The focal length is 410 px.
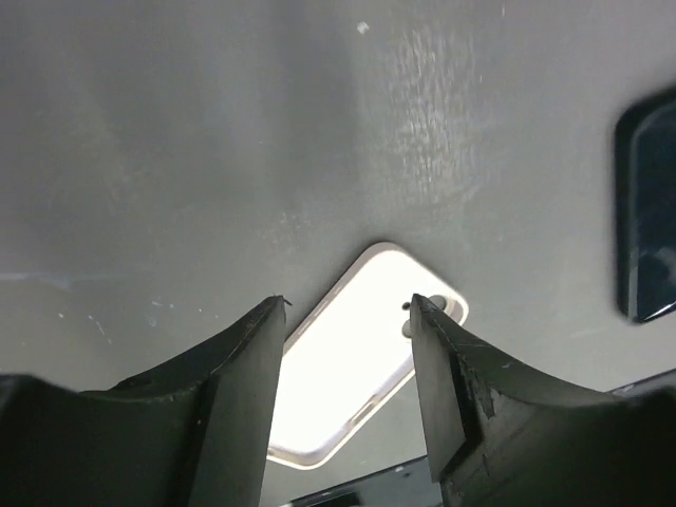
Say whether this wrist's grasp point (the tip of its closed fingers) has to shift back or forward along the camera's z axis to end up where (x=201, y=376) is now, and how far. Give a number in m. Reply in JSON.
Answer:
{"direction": "back", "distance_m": 0.071}

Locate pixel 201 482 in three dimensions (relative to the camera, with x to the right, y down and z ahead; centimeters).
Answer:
(-2.5, 4.0, 7.1)

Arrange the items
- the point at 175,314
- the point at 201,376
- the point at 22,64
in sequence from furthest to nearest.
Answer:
the point at 175,314, the point at 22,64, the point at 201,376

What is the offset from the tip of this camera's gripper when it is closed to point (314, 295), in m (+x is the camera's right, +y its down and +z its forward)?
(-0.016, 0.003, 0.070)

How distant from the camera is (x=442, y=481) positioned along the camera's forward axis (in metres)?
0.10

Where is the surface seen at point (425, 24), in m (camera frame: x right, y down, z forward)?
(0.034, -0.096, 0.172)

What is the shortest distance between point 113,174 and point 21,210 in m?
0.04

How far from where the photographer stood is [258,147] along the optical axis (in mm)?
179

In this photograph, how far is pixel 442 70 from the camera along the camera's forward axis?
0.597ft

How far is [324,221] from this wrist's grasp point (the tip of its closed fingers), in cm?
6.4

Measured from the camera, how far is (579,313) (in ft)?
0.90

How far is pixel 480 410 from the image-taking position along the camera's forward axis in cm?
7.0

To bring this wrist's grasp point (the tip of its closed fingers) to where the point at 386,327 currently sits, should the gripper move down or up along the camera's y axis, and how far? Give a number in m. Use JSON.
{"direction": "down", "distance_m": 0.024}

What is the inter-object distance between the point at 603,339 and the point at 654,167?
13.2 centimetres

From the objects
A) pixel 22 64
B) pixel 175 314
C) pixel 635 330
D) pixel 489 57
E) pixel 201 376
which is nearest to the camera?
pixel 201 376

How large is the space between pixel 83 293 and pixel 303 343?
0.367ft

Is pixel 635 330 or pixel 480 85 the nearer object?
pixel 480 85

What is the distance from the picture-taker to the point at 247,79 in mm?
166

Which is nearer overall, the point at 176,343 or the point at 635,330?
the point at 176,343

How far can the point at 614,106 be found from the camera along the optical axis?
210mm

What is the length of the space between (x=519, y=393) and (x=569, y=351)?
0.871ft

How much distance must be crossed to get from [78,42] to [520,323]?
270mm

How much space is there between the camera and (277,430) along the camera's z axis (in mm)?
260

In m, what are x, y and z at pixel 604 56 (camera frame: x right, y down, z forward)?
(0.126, -0.095, 0.196)

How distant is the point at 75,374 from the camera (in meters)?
0.21

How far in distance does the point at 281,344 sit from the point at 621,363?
29.2 cm
